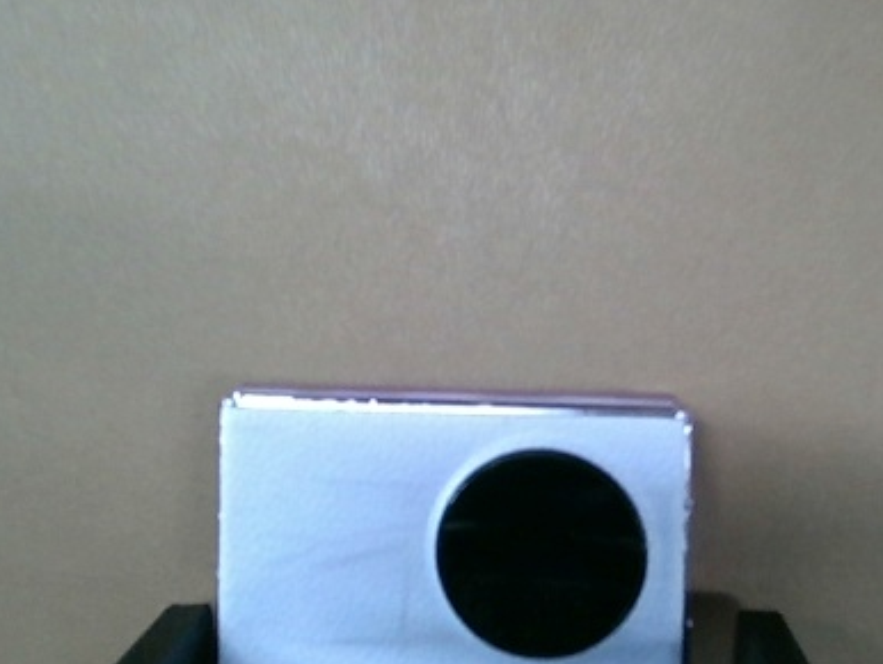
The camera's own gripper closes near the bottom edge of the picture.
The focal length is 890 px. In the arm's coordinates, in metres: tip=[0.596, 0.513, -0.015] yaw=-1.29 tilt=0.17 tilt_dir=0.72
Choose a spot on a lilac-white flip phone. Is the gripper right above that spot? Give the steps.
Lilac-white flip phone: at (451, 623)
Where the gripper would land: (484, 633)
Error right in the image ≈ -0.002 m
Error up in the image ≈ 0.010 m
Image right, in the arm's axes = (cos(yaw), sin(yaw)) = (cos(-1.29), sin(-1.29)) = (0.277, -0.961)
Image up, in the arm's axes = (-sin(yaw), cos(yaw)) = (0.961, 0.277)
Move = error right · image right + error up · image up = -0.002 · (0.277, -0.961) + 0.010 · (0.961, 0.277) = (0.009, 0.005) m
Target = tip + move = (0.596, 0.513) + (0.009, 0.005) = (0.605, 0.518) m
Distance to move = √(0.009² + 0.005²) = 0.010 m
Lined up (within 0.02 m)? 0.010 < 0.02, so yes
